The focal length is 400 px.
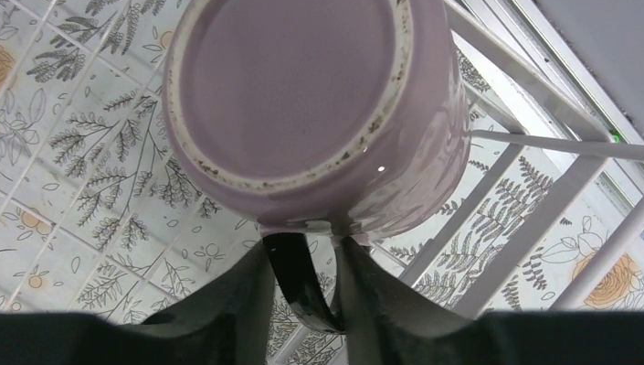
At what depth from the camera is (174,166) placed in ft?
0.771

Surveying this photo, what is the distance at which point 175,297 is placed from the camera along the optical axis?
248mm

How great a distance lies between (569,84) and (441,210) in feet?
0.359

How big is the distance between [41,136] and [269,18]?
193 mm

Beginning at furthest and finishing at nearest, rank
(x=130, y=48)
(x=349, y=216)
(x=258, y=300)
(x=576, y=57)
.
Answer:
1. (x=576, y=57)
2. (x=130, y=48)
3. (x=349, y=216)
4. (x=258, y=300)

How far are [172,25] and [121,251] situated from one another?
0.458 ft

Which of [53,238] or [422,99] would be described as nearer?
[422,99]

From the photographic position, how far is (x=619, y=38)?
24.5cm

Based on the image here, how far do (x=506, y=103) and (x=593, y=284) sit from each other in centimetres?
16.1

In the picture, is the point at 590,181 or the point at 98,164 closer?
the point at 590,181

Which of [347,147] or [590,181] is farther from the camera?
[590,181]

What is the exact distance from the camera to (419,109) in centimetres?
10.4

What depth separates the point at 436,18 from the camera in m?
0.104

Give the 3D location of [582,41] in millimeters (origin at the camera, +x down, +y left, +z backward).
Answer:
(-85, -157, -245)

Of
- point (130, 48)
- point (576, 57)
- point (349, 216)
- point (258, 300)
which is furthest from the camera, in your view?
point (576, 57)

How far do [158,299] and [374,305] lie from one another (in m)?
0.209

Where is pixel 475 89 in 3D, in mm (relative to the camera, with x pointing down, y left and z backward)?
(-55, -91, -239)

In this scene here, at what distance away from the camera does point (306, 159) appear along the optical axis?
106 millimetres

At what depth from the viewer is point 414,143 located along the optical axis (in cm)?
10.8

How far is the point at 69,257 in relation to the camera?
0.240 metres

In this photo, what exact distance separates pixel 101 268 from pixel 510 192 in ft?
0.857

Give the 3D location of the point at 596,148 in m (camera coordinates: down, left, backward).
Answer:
(-0.011, -0.093, -0.136)

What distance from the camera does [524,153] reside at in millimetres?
246
